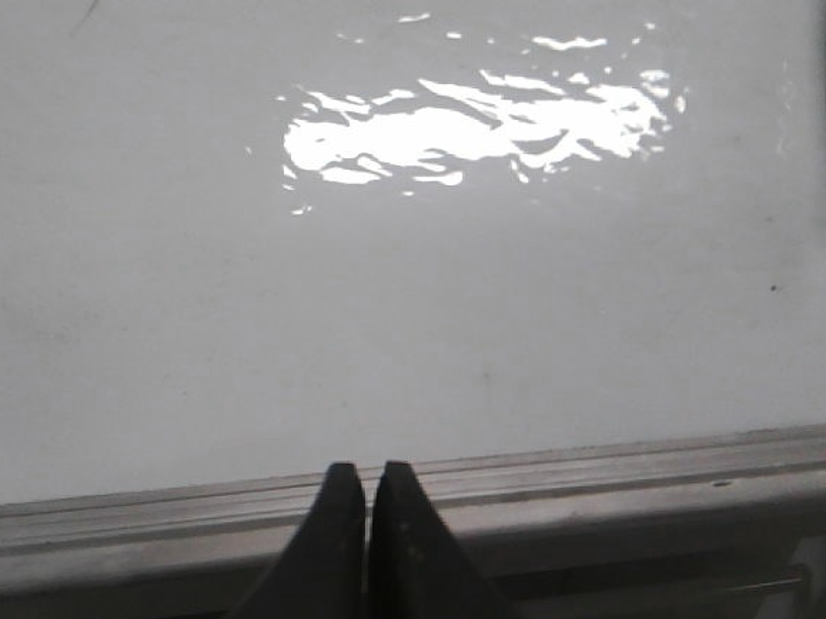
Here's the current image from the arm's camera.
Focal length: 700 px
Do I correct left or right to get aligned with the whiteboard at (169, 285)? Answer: left
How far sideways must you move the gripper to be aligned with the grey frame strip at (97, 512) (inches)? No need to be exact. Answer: 2 inches to the left
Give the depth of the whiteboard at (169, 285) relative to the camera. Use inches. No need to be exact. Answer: 6 inches
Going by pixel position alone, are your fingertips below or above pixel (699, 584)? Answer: above
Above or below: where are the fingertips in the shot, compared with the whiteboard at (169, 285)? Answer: below
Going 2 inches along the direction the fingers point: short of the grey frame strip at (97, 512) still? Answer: no
